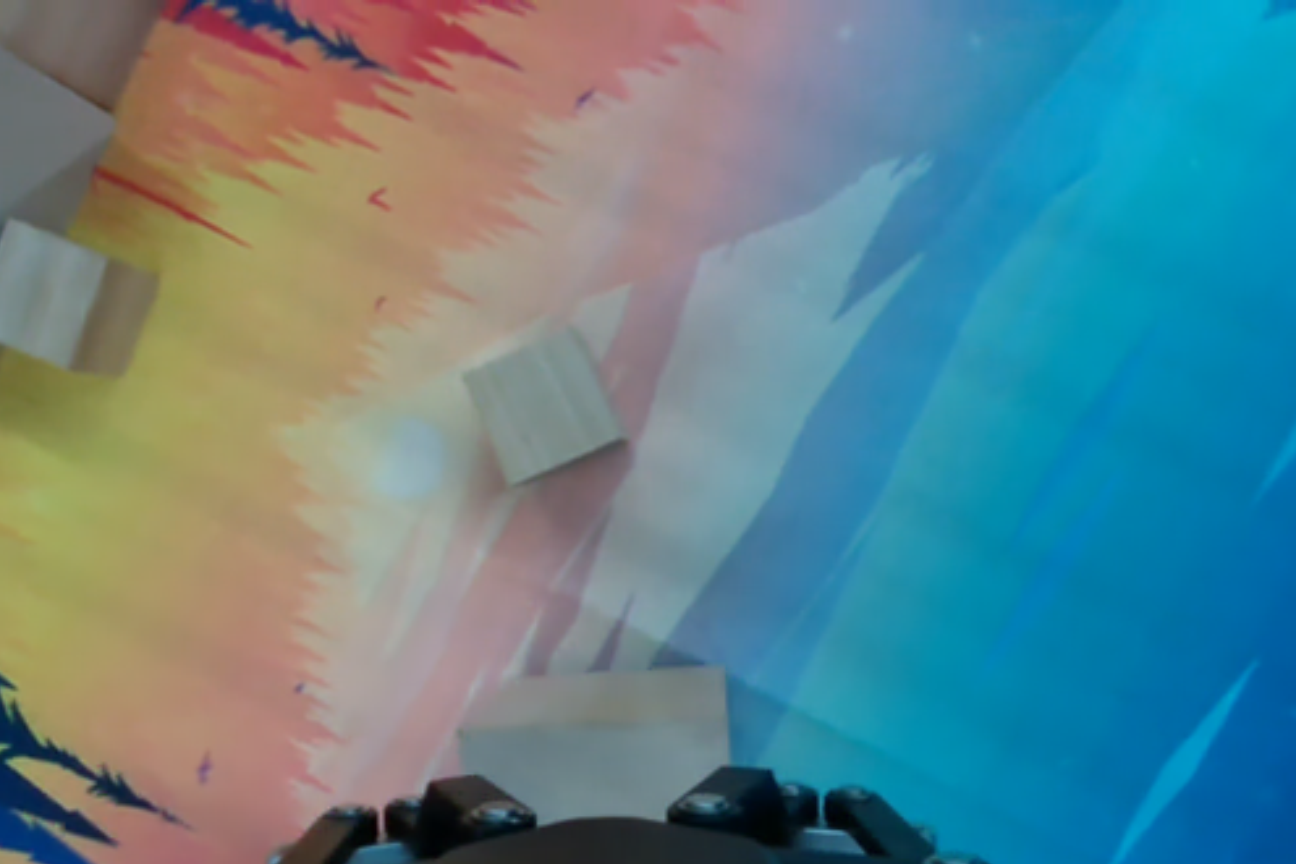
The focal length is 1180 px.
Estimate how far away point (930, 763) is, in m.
0.310
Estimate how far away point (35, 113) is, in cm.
29.5
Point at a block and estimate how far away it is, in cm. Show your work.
Location: (538, 391)
Edge pixels: (520, 348), (567, 462)
Size in the image = √((567 − 520)² + (462 − 348)²) = 123 px
Actual size ≈ 3.0 cm
Distance = focal length × actual size ÷ size in the image = 1180 × 3.0 ÷ 123 = 28.8 cm
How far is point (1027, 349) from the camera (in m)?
0.305
